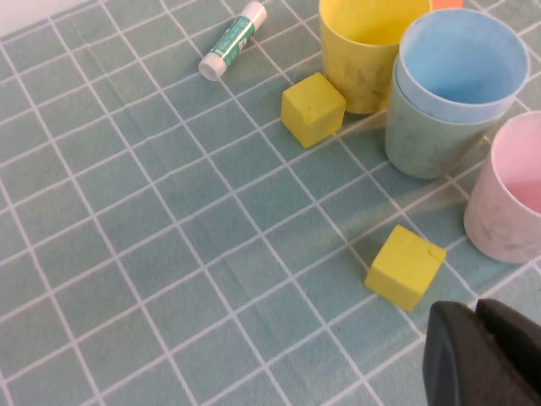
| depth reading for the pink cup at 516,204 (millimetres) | 288 |
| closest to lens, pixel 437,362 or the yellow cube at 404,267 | pixel 437,362 |
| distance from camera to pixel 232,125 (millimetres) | 413 |
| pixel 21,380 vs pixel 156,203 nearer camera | pixel 21,380 |
